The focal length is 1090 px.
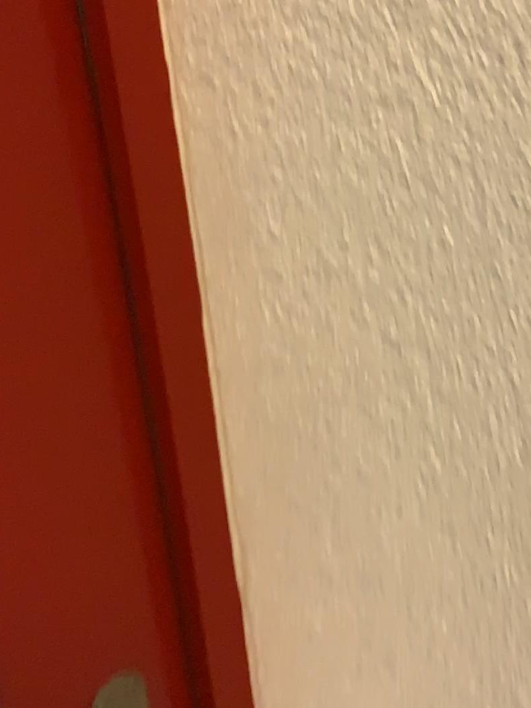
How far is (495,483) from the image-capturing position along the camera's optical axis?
442 millimetres

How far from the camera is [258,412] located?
0.55 metres

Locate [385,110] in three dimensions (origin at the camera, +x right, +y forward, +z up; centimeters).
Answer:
(5, 41, 9)

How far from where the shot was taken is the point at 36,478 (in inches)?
21.7

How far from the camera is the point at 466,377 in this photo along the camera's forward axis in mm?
432

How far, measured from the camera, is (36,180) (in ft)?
1.64

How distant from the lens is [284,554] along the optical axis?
61 cm

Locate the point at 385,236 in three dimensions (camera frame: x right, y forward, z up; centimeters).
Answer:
(5, 44, 5)

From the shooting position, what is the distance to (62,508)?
570 millimetres

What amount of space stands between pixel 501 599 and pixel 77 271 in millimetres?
250

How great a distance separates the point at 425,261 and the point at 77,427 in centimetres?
22

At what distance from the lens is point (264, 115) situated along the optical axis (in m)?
0.46

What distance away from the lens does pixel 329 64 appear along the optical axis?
16.6 inches

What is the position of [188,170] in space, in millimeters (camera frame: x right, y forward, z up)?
(-37, 523, 88)
